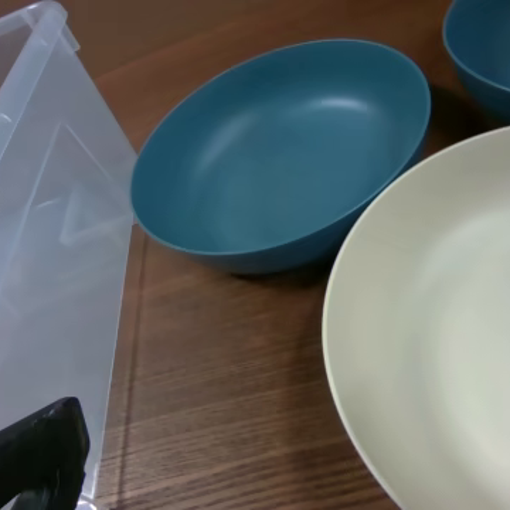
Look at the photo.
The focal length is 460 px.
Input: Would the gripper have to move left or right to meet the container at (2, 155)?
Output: left
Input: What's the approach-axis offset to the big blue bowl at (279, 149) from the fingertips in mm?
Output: 279 millimeters
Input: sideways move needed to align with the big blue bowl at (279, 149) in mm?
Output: left 31 millimeters
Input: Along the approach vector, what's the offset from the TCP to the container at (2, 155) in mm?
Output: 133 millimeters
